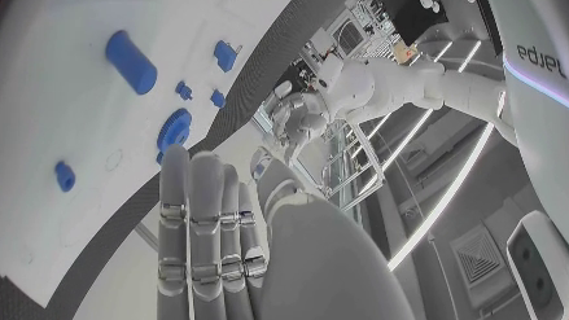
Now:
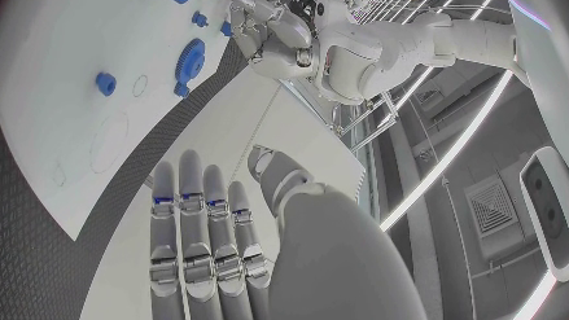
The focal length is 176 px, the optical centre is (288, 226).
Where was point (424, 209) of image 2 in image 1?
[412, 267]
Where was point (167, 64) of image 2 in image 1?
[147, 136]
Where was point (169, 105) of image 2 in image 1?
[150, 173]
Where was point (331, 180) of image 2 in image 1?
hidden
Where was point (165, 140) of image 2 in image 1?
[147, 204]
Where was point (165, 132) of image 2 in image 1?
[147, 197]
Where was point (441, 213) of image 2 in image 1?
[428, 269]
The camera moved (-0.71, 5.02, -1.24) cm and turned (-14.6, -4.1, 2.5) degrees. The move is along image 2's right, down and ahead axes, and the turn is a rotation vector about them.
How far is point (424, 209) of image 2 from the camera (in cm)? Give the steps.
Match in image 1: (412, 267)
Lens distortion: too large to triangulate
Estimated depth ≈ 228.6 cm
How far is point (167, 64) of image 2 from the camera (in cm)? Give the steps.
Match in image 1: (147, 136)
Lens distortion: too large to triangulate
Estimated depth ≈ 16.2 cm
